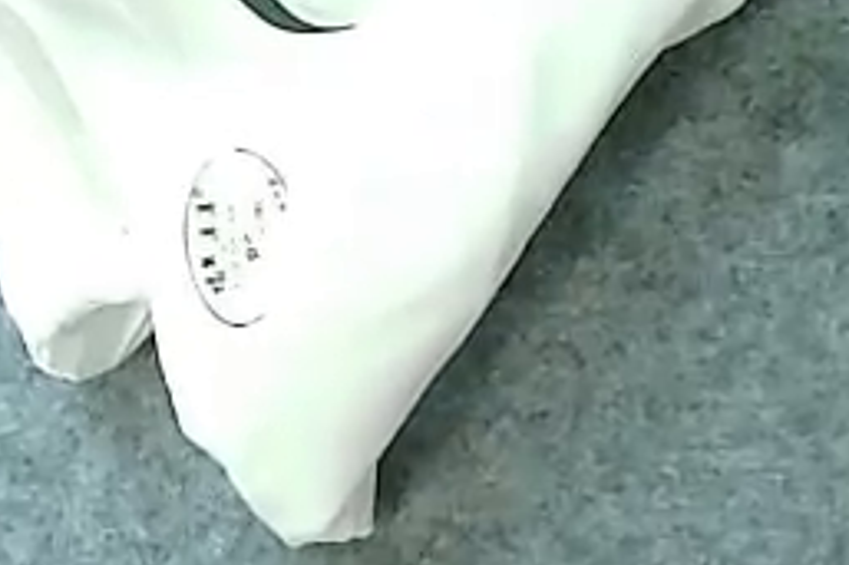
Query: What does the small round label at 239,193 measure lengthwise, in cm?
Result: Probably 2.5 cm.
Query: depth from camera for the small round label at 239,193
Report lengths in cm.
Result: Around 22.0 cm.
